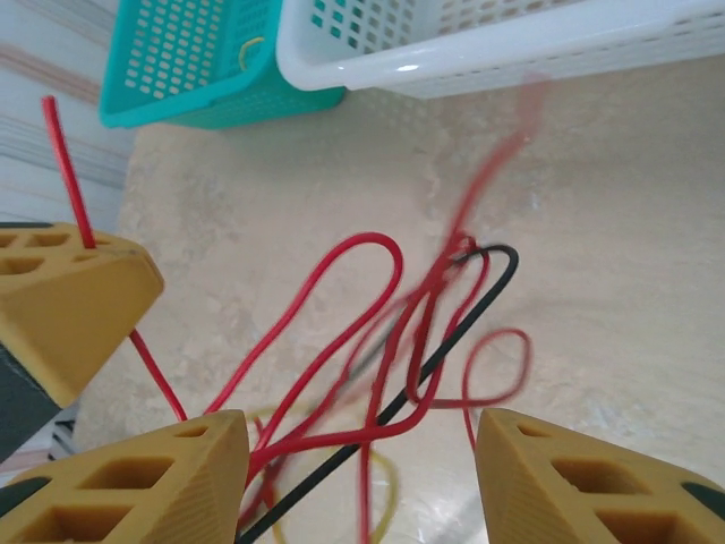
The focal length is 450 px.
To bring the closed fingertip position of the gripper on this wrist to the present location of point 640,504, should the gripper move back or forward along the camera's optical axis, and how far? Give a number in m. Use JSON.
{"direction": "back", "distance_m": 0.035}

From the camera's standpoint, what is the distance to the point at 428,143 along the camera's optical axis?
1.044 feet

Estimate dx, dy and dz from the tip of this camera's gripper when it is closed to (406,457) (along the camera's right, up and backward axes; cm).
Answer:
(3.0, -9.0, -19.8)

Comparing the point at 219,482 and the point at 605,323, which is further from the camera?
the point at 605,323

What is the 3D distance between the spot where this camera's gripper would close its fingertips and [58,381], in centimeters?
7.7

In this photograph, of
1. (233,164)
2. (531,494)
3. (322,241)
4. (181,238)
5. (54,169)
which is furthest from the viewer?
(54,169)

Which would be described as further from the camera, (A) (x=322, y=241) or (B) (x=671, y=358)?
(A) (x=322, y=241)

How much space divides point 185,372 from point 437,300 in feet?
0.98

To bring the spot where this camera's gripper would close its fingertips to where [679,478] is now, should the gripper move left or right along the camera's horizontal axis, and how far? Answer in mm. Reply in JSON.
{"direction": "right", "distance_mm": 46}

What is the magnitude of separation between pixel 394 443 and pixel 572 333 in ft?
0.45

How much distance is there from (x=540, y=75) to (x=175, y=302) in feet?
1.37

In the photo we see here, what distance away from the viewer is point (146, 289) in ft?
0.41

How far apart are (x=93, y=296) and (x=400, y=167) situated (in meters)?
0.25

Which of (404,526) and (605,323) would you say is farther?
(404,526)

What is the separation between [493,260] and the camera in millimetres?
276

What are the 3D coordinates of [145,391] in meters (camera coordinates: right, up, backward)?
(-0.243, -0.139, -0.504)

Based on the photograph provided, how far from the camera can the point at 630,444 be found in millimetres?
219

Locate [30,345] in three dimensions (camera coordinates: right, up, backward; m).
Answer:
(-0.077, -0.018, -0.104)

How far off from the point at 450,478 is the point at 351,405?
0.09 m

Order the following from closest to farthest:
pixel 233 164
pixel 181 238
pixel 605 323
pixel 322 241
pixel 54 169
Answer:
pixel 605 323 → pixel 322 241 → pixel 233 164 → pixel 181 238 → pixel 54 169

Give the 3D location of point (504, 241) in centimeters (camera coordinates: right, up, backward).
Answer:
(8.9, 1.7, -27.3)

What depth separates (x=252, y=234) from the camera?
42.6 centimetres

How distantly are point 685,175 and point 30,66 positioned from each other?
2.376 ft

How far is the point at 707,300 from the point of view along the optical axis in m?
0.21

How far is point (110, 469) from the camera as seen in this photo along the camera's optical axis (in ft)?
0.23

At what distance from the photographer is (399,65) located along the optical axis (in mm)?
208

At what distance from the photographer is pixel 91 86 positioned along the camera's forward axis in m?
0.63
